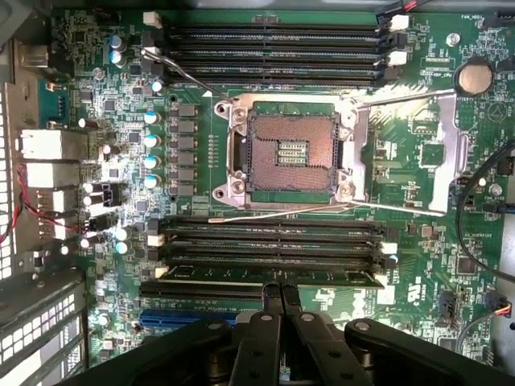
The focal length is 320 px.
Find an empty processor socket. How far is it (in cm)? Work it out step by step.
Pixel: (290, 149)
Edge pixels: (247, 152), (334, 153)
Size in pixels = √((334 - 247)² + (153 - 152)²) = 87 px
Actual size ≈ 5.6 cm
Depth = focal length · actual size / size in pixels = 320 · 5.6 / 87 = 20.6 cm
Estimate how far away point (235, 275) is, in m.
0.20
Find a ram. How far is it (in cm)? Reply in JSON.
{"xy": [322, 276], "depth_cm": 20.2}
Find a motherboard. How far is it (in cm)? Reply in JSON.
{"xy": [418, 161], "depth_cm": 20.5}
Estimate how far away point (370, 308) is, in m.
0.22
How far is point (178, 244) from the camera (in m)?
0.21
